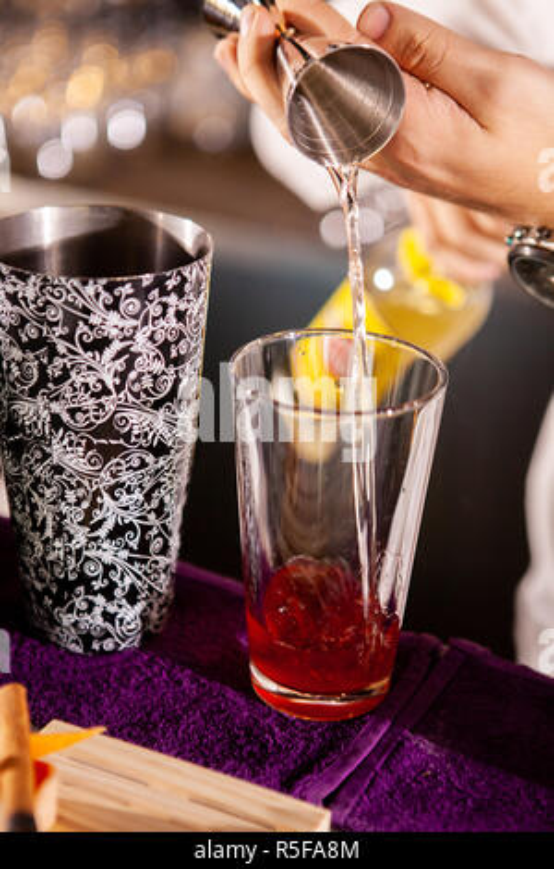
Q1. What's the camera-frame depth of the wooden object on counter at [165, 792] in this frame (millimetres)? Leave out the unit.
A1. 571

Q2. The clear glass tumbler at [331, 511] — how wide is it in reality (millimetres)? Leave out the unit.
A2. 71

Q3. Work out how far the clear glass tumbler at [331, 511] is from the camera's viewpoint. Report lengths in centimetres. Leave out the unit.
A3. 59.7

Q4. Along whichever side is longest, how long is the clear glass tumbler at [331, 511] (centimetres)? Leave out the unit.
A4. 15.1

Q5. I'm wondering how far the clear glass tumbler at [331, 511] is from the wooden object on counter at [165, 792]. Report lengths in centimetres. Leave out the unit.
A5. 12.1

